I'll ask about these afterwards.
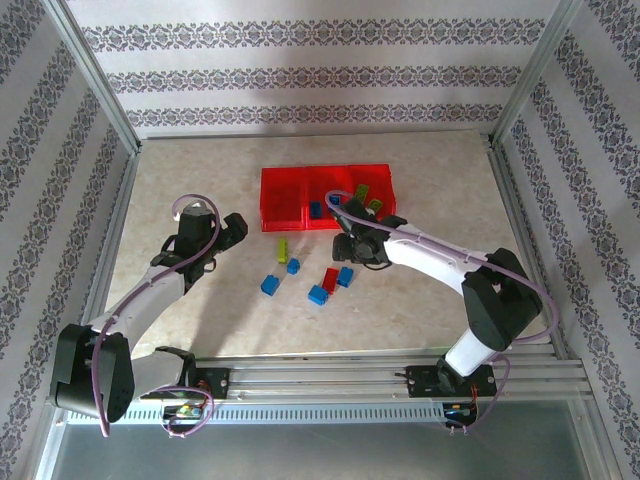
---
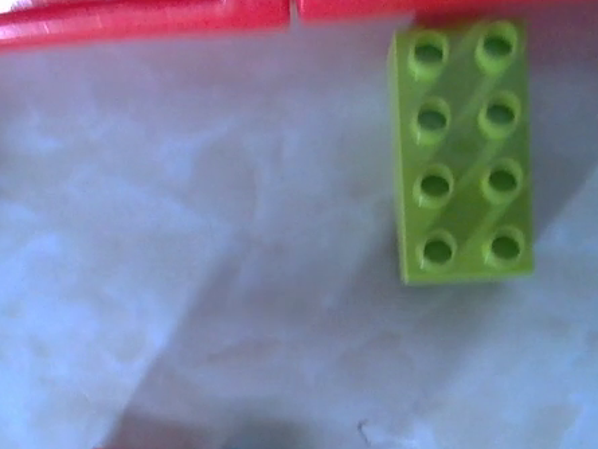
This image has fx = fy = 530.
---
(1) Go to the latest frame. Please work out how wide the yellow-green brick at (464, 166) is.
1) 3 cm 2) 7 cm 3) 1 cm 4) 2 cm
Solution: 1
